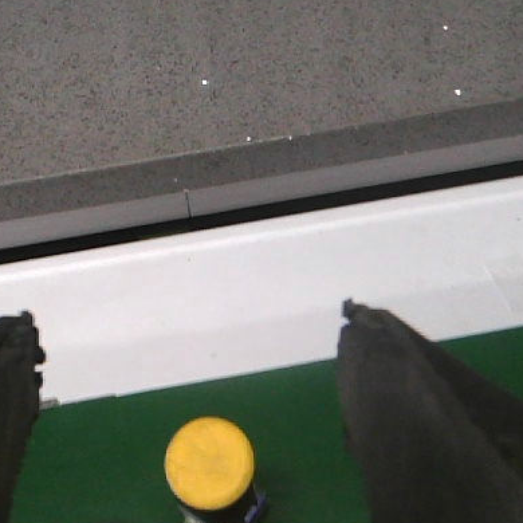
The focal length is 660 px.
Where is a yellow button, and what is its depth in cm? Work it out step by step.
Location: (209, 452)
Edge pixels: (209, 417), (209, 510)
Size in pixels = 510 − 417 = 93 px
Real size ≈ 3.8 cm
Depth = focal length × real size ÷ size in pixels = 660 × 3.8 ÷ 93 = 27.0 cm
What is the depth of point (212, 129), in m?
0.488
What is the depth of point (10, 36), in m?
0.599
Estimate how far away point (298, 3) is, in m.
0.585
